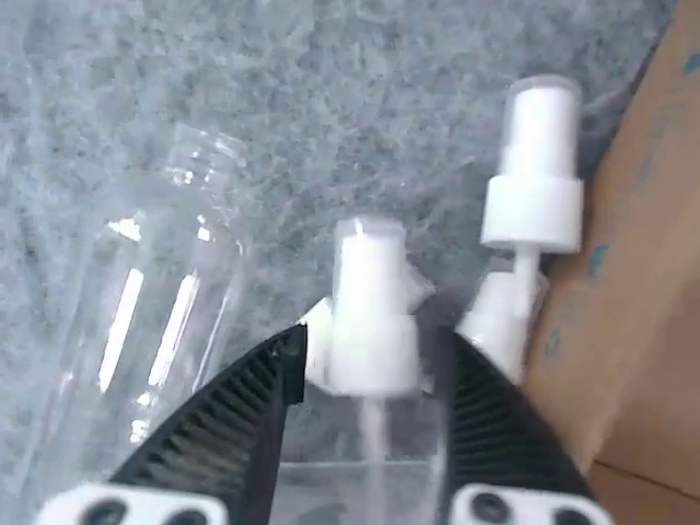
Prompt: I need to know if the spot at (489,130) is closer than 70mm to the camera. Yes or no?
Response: no

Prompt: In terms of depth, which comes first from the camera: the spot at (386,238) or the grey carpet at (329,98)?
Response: The spot at (386,238) is in front.

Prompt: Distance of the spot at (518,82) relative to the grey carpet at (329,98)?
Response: Somewhere around 53mm.

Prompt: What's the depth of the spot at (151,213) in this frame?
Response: The spot at (151,213) sits about 146mm away.

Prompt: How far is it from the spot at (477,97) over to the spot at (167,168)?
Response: Looks like 92mm.

